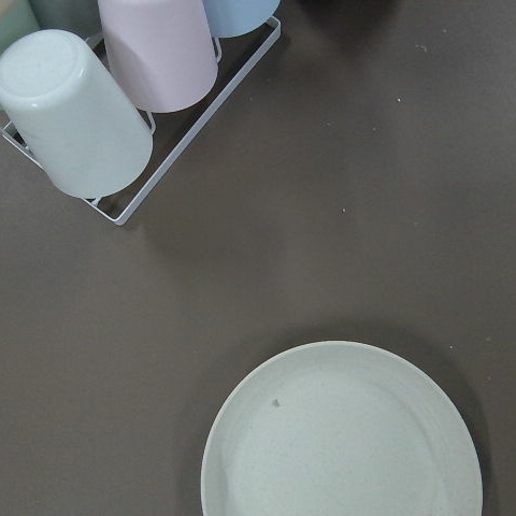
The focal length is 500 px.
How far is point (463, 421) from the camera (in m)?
0.366
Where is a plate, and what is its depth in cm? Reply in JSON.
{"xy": [338, 429], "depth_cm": 38.4}
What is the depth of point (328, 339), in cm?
40.1
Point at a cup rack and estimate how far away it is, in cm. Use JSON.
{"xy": [180, 126], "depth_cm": 43.7}
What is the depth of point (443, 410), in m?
0.370
